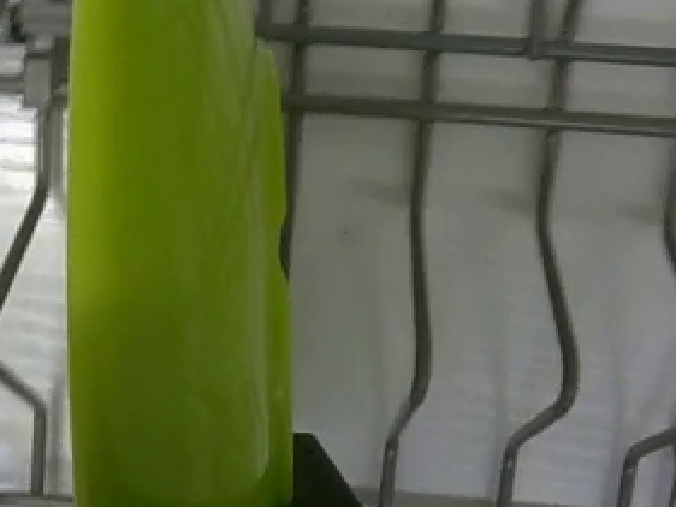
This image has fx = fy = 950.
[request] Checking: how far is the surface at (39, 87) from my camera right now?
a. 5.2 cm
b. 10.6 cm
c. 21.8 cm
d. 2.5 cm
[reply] c. 21.8 cm
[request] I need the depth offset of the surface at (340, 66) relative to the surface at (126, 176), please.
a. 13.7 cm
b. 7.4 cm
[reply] a. 13.7 cm
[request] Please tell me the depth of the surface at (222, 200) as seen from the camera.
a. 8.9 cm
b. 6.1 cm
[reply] a. 8.9 cm
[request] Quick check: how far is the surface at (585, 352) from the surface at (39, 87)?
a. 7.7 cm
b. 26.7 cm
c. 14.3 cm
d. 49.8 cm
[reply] c. 14.3 cm
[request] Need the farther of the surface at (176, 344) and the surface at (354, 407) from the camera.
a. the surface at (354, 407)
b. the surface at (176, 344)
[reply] a. the surface at (354, 407)
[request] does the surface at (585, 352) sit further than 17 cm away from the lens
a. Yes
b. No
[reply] a. Yes
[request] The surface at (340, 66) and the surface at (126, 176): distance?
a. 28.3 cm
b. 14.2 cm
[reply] b. 14.2 cm
